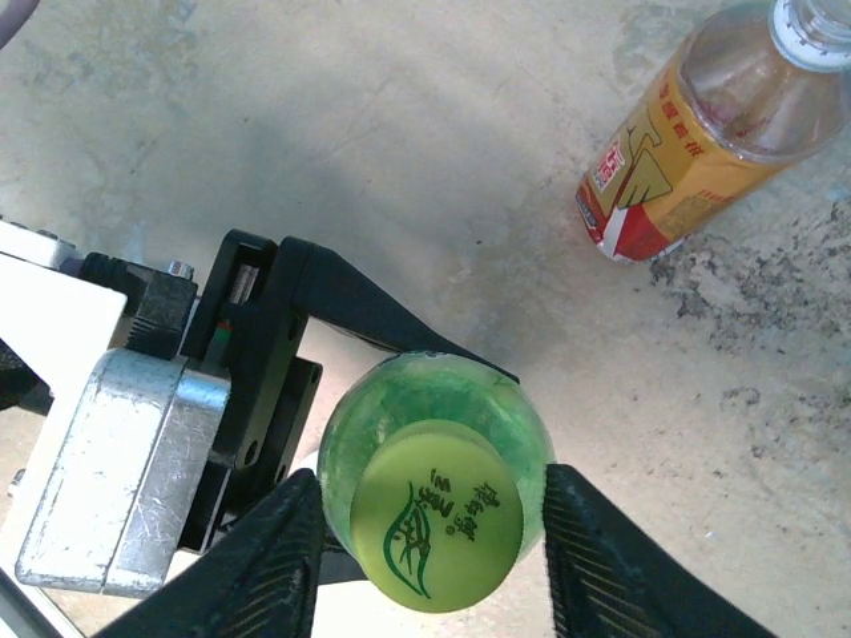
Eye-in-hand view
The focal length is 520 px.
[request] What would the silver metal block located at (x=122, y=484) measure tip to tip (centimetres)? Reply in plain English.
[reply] The estimate for the length of the silver metal block located at (x=122, y=484) is 4.0 cm.
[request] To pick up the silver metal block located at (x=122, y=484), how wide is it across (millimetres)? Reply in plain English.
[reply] To fit around the silver metal block located at (x=122, y=484), the fingers should spread 23 mm.
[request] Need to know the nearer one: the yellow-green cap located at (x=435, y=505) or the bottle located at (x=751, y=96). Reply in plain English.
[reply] Between the yellow-green cap located at (x=435, y=505) and the bottle located at (x=751, y=96), the lens is nearest to the yellow-green cap.
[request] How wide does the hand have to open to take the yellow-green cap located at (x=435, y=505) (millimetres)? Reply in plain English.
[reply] To grasp the yellow-green cap located at (x=435, y=505), the gripper must open about 30 mm.
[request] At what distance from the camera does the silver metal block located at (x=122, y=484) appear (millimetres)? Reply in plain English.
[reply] Relative to the camera, the silver metal block located at (x=122, y=484) sits at a depth of 89 mm.
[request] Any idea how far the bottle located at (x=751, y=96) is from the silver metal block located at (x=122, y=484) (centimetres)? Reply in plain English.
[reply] The actual distance between the bottle located at (x=751, y=96) and the silver metal block located at (x=122, y=484) is close to 21.2 cm.
